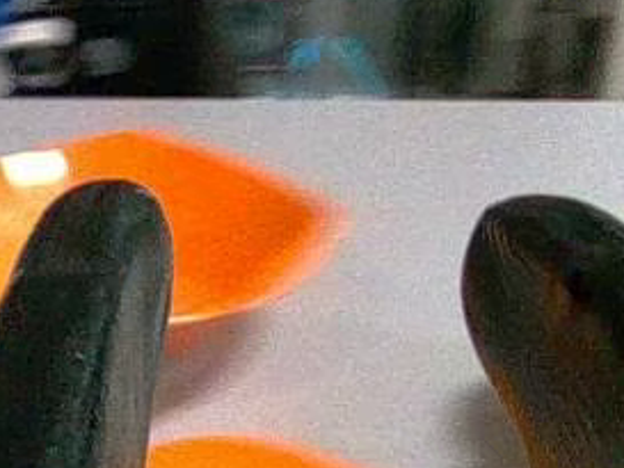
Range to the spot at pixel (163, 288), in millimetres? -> 100 mm
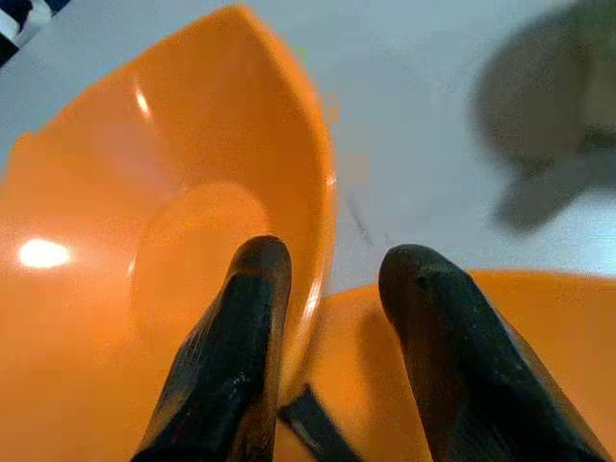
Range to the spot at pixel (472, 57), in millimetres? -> 155 mm
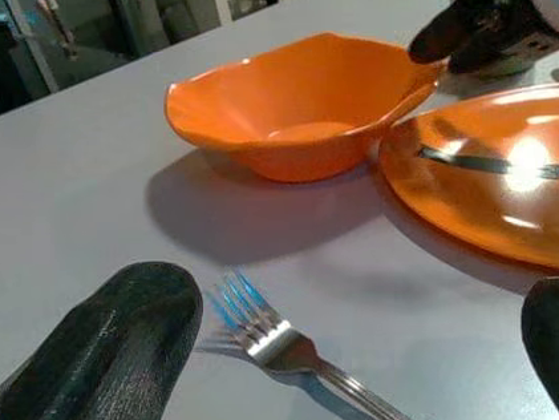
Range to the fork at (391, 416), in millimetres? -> 208 mm
